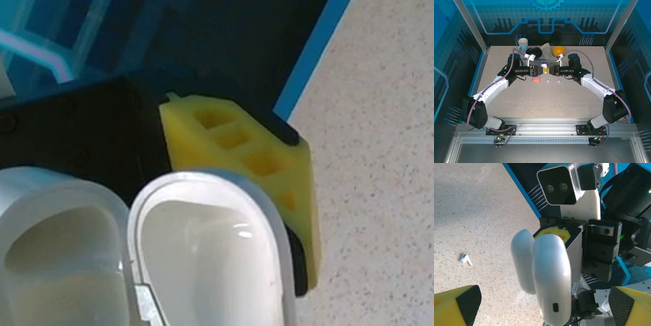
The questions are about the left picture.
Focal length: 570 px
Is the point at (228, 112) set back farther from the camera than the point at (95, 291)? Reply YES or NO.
YES

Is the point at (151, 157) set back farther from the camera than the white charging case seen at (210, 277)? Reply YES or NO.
YES

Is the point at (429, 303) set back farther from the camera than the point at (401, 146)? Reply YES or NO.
NO

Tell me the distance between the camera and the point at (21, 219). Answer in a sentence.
The depth at the point at (21, 219) is 2.9 inches.

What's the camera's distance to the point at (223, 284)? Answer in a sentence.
The point at (223, 284) lies at roughly 3.0 inches from the camera.

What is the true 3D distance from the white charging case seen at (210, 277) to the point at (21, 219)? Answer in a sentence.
In the real scene, the white charging case seen at (210, 277) and the point at (21, 219) are separated by 1.0 inches, point to point.

